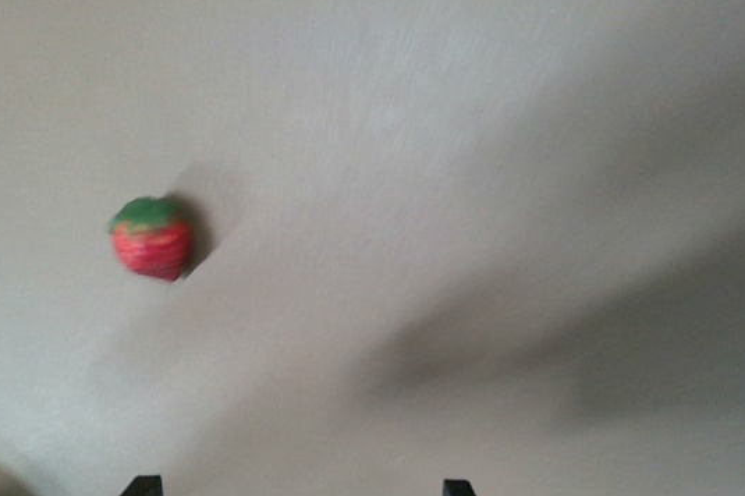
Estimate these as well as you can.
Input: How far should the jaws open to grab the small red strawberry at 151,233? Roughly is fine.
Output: The small red strawberry at 151,233: about 4 centimeters.
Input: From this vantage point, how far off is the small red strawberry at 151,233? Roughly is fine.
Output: Approximately 23 centimeters.
